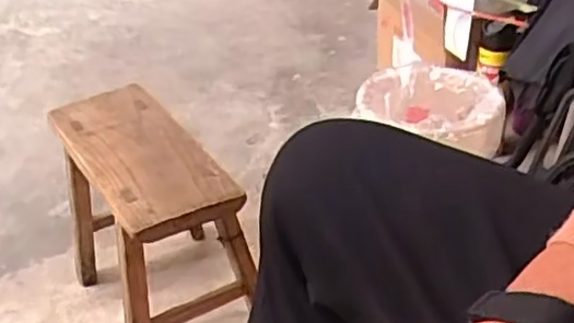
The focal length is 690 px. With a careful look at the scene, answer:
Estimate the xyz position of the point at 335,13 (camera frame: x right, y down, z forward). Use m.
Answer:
(0.120, -0.362, 1.718)

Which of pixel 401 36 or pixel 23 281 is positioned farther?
pixel 401 36

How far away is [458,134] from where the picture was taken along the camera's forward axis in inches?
38.11

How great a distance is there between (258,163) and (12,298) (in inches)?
19.66

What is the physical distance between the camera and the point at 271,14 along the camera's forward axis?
1.789 metres

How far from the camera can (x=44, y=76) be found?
163.5 centimetres

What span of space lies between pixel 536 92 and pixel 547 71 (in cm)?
3.7

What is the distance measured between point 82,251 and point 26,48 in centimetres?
84.7

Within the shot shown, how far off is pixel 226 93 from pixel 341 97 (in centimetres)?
25.1

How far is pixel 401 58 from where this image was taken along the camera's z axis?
1.391 metres

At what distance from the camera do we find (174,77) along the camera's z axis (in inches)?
63.94

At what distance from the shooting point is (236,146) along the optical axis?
55.67 inches

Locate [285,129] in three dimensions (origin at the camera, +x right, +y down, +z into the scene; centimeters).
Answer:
(-0.1, -6.5, 144.3)

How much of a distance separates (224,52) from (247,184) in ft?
1.430

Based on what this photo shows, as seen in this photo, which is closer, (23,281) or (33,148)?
(23,281)

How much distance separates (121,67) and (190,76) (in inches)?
7.26

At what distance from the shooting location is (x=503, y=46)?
3.749ft

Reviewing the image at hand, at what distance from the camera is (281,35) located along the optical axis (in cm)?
170.8

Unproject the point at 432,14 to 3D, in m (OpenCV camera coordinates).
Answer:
(0.265, -0.265, 1.257)

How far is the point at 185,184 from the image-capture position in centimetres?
85.2
